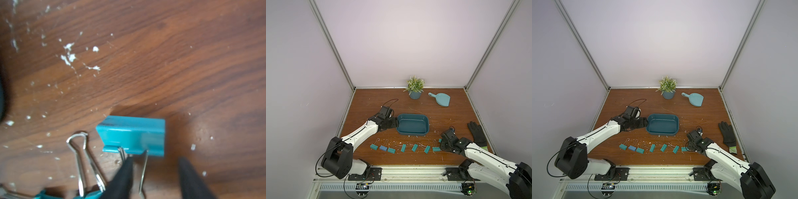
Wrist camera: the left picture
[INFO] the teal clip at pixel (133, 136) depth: 0.086 metres
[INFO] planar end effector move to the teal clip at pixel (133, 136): 0.017 metres left, then 0.026 metres up
